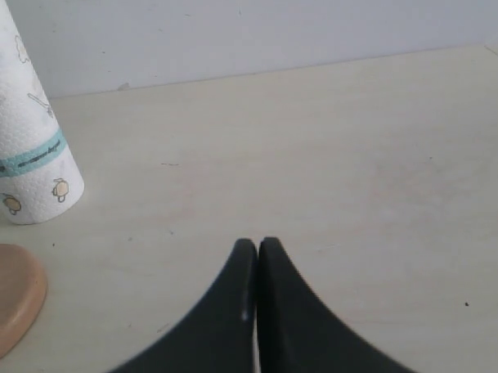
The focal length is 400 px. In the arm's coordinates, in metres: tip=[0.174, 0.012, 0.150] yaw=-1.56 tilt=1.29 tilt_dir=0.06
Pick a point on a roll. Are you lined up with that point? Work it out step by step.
Roll: at (29, 152)
Spot straight below the gripper: below the picture
Gap right in the picture ≈ -0.231 m
Gap up in the picture ≈ 0.236 m
Picture right, in the arm's axes = (cos(yaw), sin(yaw)) = (cos(-1.56), sin(-1.56)) = (0.011, -1.000)
Picture up, in the arm's axes = (-sin(yaw), cos(yaw)) = (1.000, 0.011)
Move = gap right · picture right + gap up · picture up = -0.231 · (0.011, -1.000) + 0.236 · (1.000, 0.011) = (0.233, 0.234) m
New position = tip + move = (0.174, 0.012) + (0.233, 0.234) = (0.407, 0.246) m
Distance to move = √(0.233² + 0.234²) = 0.330 m
Lined up (within 0.02 m)? 0.330 ≥ 0.02, so no
